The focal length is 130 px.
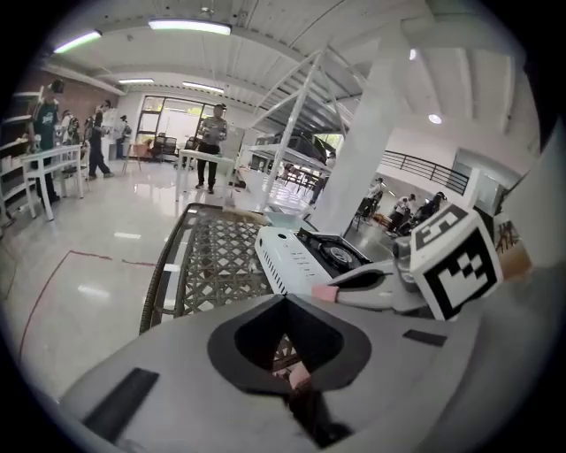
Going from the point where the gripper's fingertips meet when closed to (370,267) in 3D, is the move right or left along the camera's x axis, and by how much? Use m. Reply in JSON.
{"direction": "right", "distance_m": 0.110}

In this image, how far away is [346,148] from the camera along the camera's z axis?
85.9cm

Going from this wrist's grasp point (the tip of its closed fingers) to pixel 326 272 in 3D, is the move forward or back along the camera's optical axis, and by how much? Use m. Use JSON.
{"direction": "forward", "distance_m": 0.149}

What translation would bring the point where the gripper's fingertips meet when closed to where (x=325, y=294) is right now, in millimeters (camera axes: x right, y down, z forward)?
(46, 31, 42)

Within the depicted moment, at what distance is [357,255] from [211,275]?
399 millimetres

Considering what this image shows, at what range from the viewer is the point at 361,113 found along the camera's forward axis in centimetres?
72.4

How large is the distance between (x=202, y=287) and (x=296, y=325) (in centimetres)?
23.3

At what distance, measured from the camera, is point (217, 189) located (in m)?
2.75

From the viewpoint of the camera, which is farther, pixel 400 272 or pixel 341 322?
pixel 400 272

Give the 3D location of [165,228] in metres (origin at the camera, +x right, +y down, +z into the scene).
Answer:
(-1.293, 0.016, 1.184)

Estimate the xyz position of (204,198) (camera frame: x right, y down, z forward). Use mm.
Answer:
(-1413, -517, 2165)

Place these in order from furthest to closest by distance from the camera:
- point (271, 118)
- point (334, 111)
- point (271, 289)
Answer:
point (271, 118) → point (334, 111) → point (271, 289)

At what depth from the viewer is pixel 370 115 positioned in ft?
2.17

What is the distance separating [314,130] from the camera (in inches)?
52.46

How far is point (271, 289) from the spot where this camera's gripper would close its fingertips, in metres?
0.21

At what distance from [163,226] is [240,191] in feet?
6.40

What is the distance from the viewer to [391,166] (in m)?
4.57

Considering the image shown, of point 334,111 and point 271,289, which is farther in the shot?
point 334,111

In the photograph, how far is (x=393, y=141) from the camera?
4315 millimetres

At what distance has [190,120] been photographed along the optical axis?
3208mm

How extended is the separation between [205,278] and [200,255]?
0.245 feet

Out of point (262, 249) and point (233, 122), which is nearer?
point (262, 249)

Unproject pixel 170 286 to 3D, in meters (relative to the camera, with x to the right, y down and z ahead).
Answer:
(-0.216, 0.113, 0.196)

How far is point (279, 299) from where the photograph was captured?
3.61 inches

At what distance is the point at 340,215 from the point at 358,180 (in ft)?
0.96

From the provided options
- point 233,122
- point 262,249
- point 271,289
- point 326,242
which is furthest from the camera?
point 233,122

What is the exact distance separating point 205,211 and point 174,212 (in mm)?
1521
